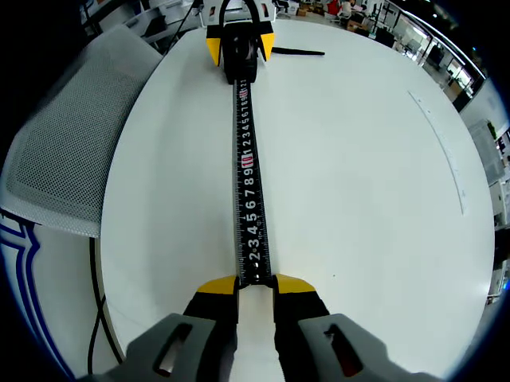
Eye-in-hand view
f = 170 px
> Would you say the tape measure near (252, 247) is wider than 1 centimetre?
yes
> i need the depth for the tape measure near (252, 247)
12.5 centimetres
